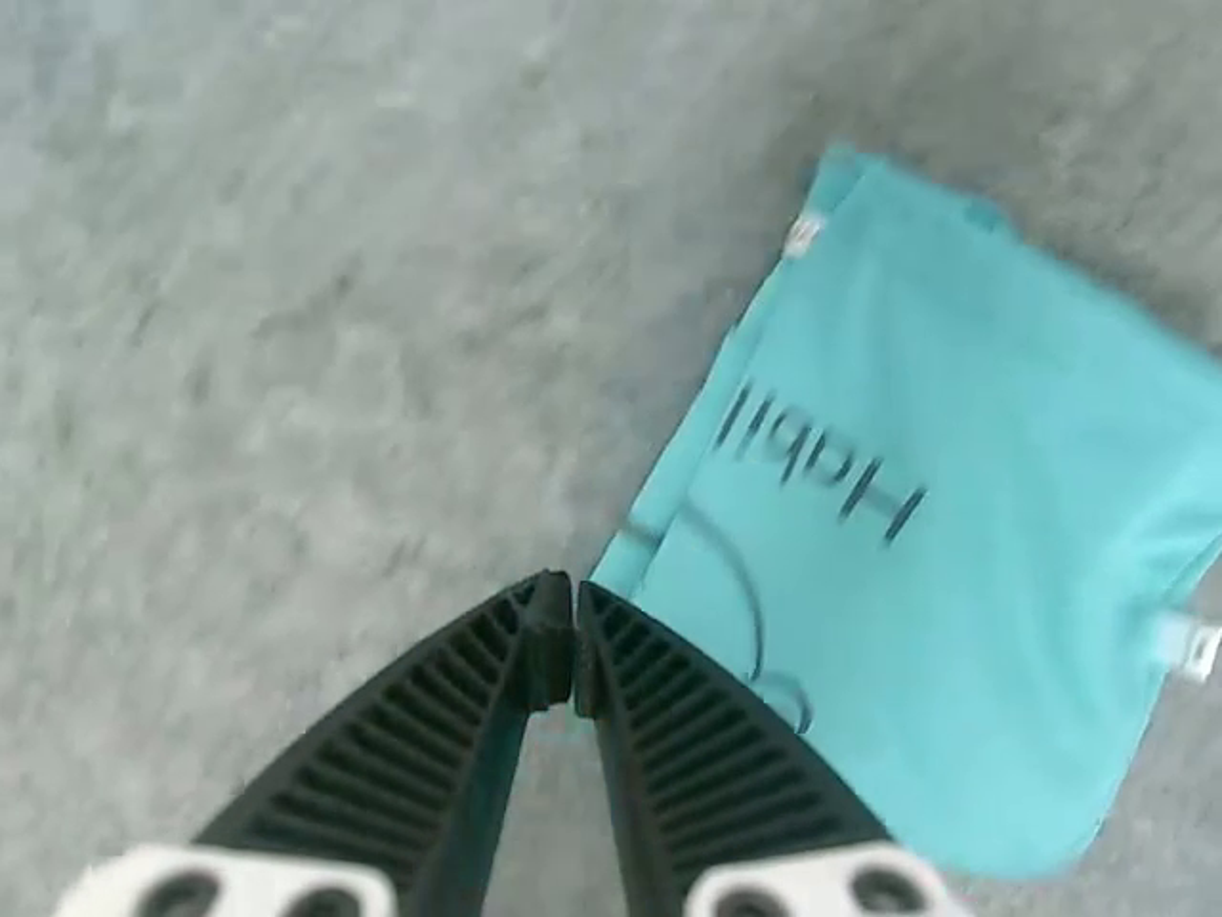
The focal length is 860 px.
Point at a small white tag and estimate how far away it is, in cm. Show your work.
Pixel: (808, 224)
Opposite edges: (787, 256), (814, 215)
Apparent size = √((814 − 787)² + (256 − 215)²) = 49 px
Real size ≈ 1.2 cm
Depth = focal length × real size ÷ apparent size = 860 × 1.2 ÷ 49 = 21.1 cm
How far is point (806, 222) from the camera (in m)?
0.218
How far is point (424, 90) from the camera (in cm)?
22.1
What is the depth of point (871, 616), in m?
0.226
